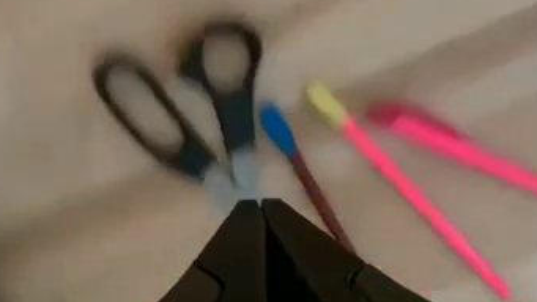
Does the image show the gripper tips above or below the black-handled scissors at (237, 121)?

below

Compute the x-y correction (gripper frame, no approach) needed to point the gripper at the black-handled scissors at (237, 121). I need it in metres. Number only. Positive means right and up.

0.003, -0.030

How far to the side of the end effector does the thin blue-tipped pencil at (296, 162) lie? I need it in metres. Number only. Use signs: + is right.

0.035

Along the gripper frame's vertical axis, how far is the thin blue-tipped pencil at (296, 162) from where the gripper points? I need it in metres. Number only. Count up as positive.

-0.052

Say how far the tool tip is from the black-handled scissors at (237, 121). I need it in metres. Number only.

0.148

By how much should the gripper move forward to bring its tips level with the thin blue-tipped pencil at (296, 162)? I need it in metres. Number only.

0.145

